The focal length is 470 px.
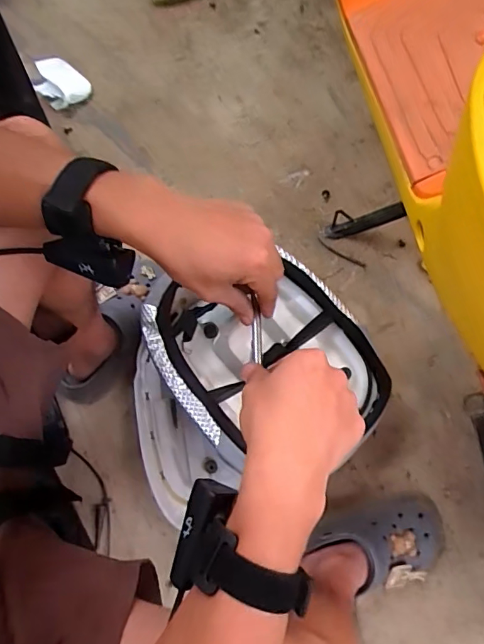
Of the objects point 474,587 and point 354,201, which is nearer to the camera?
point 474,587

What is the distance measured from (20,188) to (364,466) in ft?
2.165

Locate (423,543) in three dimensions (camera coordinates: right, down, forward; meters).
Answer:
(0.268, 0.329, 0.694)

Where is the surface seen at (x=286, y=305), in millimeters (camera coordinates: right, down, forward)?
(69, -25, 725)

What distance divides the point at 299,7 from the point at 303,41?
8.3cm

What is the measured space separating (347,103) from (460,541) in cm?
84.3

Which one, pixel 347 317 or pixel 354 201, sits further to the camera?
pixel 354 201

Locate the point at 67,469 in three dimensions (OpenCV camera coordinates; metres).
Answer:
(-0.278, 0.235, 0.748)

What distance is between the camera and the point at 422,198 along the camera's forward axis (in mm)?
658

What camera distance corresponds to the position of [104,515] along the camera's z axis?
0.738 meters

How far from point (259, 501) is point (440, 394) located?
2.066 ft

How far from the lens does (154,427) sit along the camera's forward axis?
754mm

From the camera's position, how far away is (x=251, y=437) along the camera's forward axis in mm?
305

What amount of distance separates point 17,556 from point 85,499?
0.334m

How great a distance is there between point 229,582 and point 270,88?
0.971 meters

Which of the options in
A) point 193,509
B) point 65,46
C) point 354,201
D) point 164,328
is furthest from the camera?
point 65,46

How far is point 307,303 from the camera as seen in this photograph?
0.709 metres

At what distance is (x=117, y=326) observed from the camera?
74.6 centimetres

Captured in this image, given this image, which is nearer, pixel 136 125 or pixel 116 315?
pixel 116 315

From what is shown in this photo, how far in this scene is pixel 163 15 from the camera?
3.181 feet

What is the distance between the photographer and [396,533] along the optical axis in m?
0.689

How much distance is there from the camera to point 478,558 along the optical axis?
750mm

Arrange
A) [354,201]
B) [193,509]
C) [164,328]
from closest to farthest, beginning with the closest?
1. [193,509]
2. [164,328]
3. [354,201]
